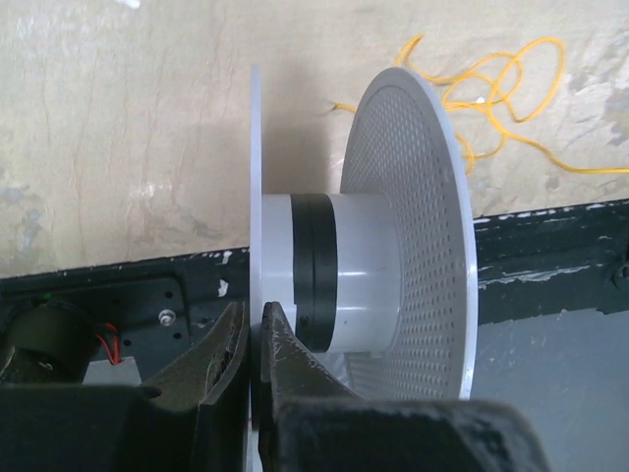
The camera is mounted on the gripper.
<question>Which lies at the greater depth: pixel (170, 117) or pixel (532, 122)?</question>
<answer>I think pixel (532, 122).</answer>
<question>Where along the depth axis is pixel (163, 85), counting from the camera? No need to be exact.</question>
<answer>Looks like 0.27m.</answer>
<question>Could you estimate how far pixel (459, 351) is from the camera? No need to be exact.</question>
<answer>Pixel (459, 351) sits about 0.13m away.</answer>
<question>Compared to pixel (228, 105), how much farther from the lens is pixel (169, 326)? No need to be exact.</question>
<answer>Something like 0.05m.</answer>
<question>Calculate the distance from pixel (532, 122) to pixel (459, 351). No need to be exact.</question>
<answer>0.28m or so.</answer>
<question>Distance of pixel (170, 117) relative to pixel (228, 105)? No need to be exact.</question>
<answer>0.04m or so.</answer>
<question>How far apart, point to point, are pixel (163, 85) and pixel (169, 326)? No need to be exact.</question>
<answer>Around 0.19m, point to point.</answer>
